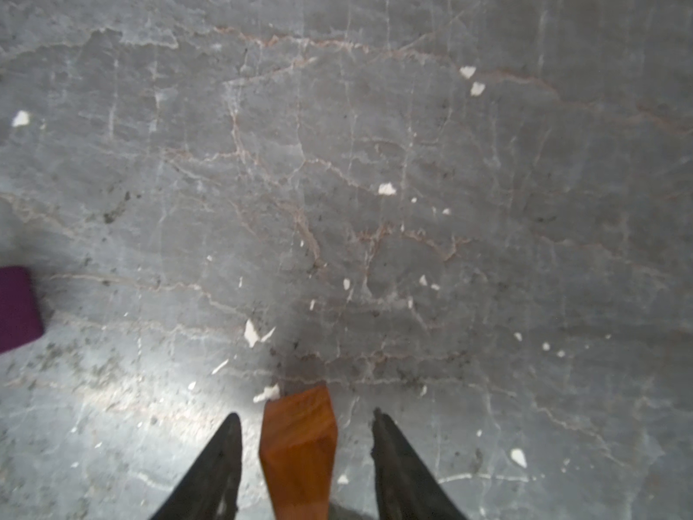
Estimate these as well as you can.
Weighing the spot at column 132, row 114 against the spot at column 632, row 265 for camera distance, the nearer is the spot at column 132, row 114.
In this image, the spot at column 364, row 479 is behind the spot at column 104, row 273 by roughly 24 mm.
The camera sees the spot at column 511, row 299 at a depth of 129 mm.
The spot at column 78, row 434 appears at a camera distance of 100 mm.
